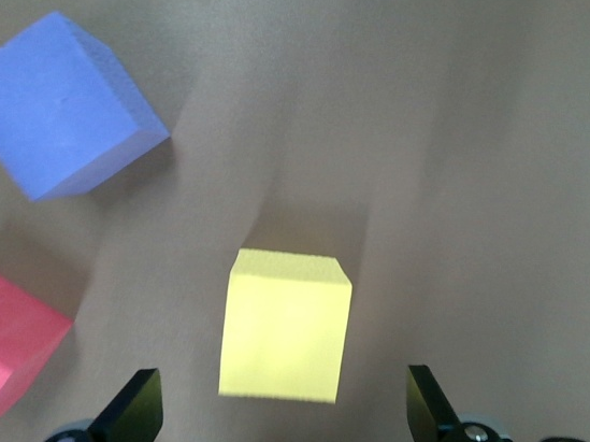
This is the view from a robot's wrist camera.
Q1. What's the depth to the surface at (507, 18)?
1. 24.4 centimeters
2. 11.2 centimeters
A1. 1

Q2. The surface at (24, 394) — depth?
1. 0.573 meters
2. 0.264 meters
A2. 2

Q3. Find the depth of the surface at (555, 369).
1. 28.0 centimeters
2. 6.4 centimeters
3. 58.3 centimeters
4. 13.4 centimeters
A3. 1

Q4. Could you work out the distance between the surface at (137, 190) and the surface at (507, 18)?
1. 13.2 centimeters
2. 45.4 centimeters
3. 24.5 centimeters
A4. 3

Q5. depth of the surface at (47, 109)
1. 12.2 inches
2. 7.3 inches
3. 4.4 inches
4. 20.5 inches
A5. 2

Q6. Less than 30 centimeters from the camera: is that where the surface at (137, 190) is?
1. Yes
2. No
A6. 1

